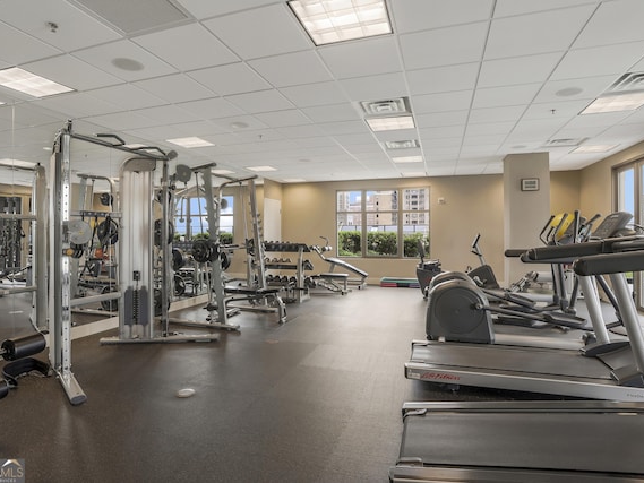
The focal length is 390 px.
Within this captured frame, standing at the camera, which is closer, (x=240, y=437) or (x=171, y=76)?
(x=240, y=437)

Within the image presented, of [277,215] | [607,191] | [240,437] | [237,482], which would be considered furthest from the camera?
[277,215]

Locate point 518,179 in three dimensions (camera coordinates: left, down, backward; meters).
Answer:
(-3.75, -1.19, -7.52)

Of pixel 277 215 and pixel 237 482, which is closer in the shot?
pixel 237 482

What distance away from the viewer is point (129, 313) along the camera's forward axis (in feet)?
13.9

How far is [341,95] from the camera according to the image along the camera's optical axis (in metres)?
4.30

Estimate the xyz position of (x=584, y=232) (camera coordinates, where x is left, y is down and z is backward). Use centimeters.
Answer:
(-349, -12, -528)

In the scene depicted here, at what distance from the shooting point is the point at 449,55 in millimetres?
3328

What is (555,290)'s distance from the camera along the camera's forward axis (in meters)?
5.11

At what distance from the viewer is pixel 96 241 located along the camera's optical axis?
4814 mm

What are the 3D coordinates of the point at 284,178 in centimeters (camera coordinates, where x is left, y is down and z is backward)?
(99, -168, -1034)

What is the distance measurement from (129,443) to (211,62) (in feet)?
9.84

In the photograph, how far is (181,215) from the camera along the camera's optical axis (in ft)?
20.4

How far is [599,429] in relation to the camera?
1.82 m

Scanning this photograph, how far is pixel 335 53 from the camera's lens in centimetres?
331

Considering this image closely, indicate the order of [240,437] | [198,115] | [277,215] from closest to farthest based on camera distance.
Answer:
1. [240,437]
2. [198,115]
3. [277,215]

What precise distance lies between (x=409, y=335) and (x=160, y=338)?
285cm

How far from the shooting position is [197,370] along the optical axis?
3406mm

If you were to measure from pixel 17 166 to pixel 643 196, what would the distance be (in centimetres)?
858

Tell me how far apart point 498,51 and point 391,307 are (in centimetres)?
433

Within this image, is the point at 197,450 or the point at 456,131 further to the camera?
the point at 456,131

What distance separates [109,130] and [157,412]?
178 inches

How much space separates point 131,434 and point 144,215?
8.39 feet
